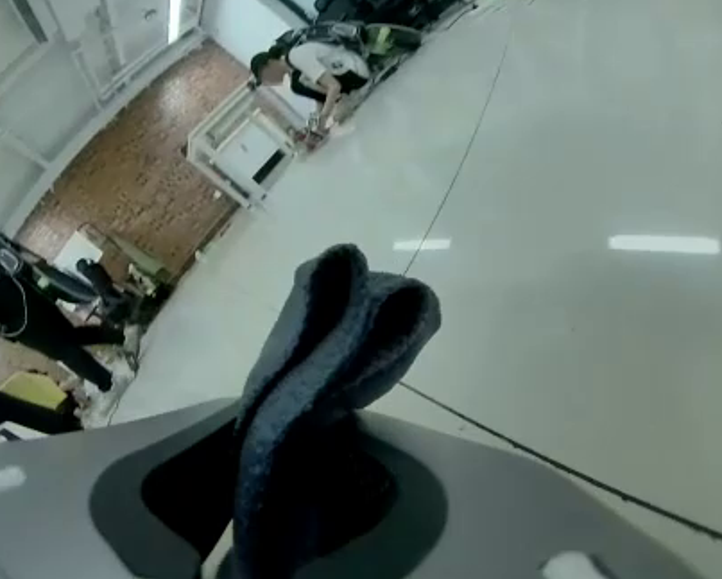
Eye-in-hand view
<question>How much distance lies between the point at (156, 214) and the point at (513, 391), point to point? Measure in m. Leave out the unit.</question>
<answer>4.29</answer>
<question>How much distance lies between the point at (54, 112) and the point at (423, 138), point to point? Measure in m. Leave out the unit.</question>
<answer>4.36</answer>
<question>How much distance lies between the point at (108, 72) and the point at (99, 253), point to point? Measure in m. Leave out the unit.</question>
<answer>2.68</answer>
